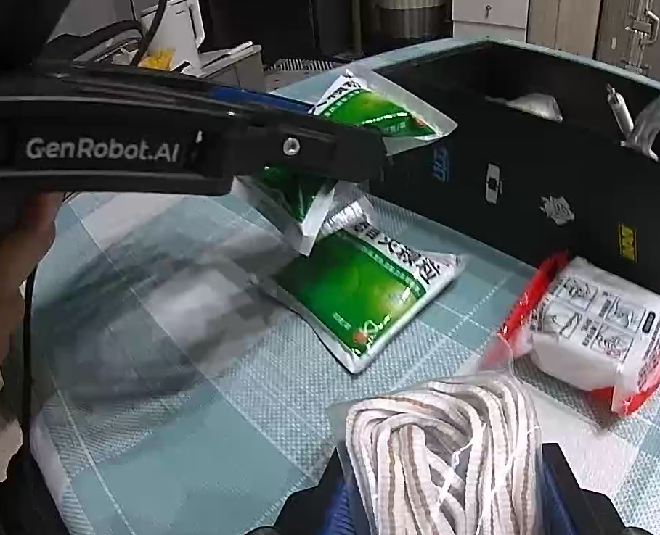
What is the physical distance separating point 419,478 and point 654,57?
198.6 centimetres

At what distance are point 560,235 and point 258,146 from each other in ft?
0.44

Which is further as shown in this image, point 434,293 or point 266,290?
point 266,290

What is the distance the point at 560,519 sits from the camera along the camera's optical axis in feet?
0.24

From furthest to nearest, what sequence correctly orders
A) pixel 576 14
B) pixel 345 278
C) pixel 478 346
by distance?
pixel 576 14 → pixel 345 278 → pixel 478 346

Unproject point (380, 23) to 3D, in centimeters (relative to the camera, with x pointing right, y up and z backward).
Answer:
(18.0, 130.4, -211.1)

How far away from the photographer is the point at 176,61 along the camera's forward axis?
108.1 cm

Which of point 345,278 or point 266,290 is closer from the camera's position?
point 345,278

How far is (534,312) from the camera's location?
0.15 metres

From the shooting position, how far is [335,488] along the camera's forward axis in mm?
96

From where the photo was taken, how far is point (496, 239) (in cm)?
20.7

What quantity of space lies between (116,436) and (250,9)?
2.84 meters

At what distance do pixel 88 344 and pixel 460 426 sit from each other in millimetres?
194

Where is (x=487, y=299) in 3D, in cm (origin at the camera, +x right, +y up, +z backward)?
(6.9, -1.3, -18.6)

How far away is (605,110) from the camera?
0.23 meters

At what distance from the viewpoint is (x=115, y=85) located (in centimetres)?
8.7

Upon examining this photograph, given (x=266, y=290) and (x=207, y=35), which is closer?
(x=266, y=290)

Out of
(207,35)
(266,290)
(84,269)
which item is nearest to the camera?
(266,290)

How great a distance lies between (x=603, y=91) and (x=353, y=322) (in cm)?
20.7

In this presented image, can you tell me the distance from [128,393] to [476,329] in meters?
0.16

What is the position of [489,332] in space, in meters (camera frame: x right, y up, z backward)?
(0.065, -0.026, -0.173)

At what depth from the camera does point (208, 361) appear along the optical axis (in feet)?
0.61

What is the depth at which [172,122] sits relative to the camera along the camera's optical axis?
0.286 ft
